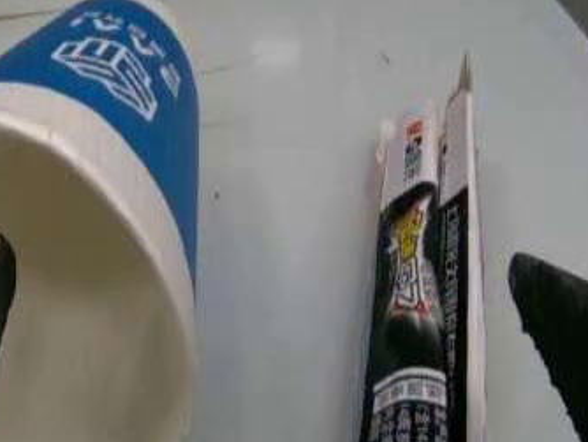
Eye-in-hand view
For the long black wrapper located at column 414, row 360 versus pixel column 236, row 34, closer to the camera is the long black wrapper located at column 414, row 360.
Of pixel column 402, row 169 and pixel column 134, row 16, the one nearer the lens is pixel column 134, row 16.
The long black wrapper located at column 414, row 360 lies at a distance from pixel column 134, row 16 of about 4.7 inches.
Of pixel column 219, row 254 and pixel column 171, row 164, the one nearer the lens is pixel column 171, row 164.
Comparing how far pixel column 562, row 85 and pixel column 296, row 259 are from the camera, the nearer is pixel column 296, row 259.
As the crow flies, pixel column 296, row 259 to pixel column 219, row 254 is 1.1 inches.
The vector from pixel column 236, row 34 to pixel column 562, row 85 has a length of 6.6 inches.
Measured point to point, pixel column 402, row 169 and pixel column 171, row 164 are 4.0 inches apart.
